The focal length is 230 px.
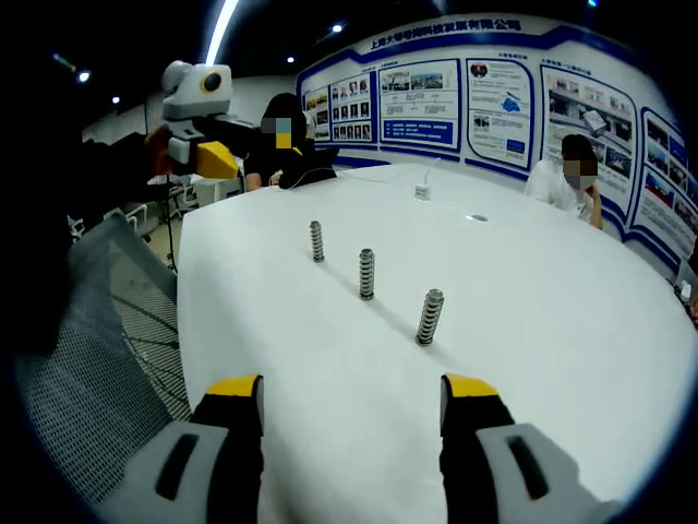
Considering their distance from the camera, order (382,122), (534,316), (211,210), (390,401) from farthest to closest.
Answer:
(382,122)
(211,210)
(534,316)
(390,401)

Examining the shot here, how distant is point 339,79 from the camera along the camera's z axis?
2.717 meters

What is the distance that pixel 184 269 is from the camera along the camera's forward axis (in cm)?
31.9

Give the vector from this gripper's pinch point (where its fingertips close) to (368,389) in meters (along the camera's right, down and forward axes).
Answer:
(0.008, 0.032, 0.038)

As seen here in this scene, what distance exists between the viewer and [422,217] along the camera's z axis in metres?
0.464

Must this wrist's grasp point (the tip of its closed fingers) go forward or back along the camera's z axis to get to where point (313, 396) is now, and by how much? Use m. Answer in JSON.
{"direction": "forward", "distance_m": 0.032}

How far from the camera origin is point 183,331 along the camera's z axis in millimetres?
206

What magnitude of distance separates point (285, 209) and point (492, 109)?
6.929ft

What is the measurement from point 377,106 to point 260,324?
3.157 metres

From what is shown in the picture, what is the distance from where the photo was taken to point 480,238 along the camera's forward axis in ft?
1.254

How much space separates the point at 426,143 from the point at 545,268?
2416 mm

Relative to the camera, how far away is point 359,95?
2596 millimetres

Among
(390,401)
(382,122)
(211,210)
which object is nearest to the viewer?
(390,401)

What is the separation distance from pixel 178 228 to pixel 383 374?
3889mm

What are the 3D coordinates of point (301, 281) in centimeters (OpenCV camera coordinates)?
(-6.5, 1.5, 28.6)

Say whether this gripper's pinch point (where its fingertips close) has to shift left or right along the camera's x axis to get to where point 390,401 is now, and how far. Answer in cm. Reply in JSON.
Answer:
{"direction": "right", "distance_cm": 2.5}

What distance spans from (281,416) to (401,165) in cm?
122.3

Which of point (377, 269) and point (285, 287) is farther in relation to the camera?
point (377, 269)

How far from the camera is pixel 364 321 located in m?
0.227

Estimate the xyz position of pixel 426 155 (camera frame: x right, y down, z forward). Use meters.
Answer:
(0.834, -1.282, 2.281)

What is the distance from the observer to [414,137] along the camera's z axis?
2.281 m

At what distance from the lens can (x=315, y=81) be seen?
3.160 m

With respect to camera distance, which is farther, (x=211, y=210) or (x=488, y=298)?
(x=211, y=210)

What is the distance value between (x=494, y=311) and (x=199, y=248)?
1.641 ft

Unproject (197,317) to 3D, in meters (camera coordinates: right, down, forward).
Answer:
(-0.186, 0.058, 0.227)

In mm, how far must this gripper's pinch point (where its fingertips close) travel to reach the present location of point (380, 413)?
51

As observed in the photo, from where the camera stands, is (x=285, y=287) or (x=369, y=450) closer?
(x=369, y=450)
